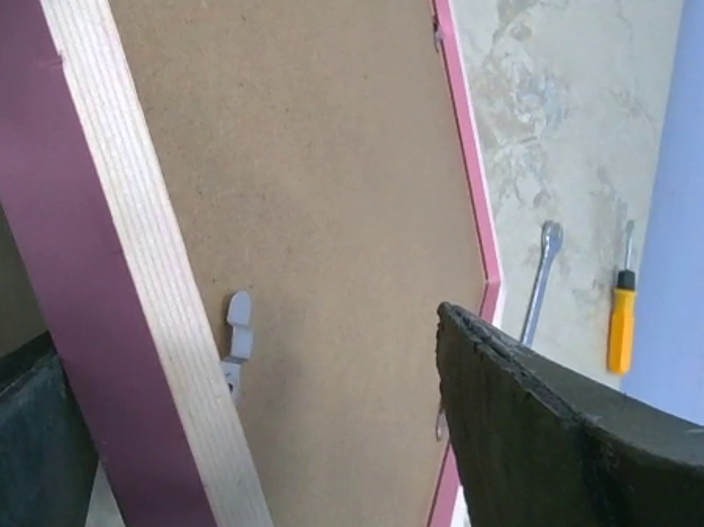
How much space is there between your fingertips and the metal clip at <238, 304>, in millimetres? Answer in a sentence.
The metal clip at <238, 304> is located 21 millimetres from the end effector's fingertips.
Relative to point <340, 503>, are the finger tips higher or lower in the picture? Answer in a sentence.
The finger tips are higher in the picture.
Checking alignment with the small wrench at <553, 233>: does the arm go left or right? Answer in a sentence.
The small wrench at <553, 233> is positioned to the gripper's right.
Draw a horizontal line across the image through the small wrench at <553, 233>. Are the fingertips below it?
Yes.
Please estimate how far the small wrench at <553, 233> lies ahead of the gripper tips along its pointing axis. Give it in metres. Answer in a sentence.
Along the tool axis, the small wrench at <553, 233> sits beyond the tool tip by 0.249 metres.
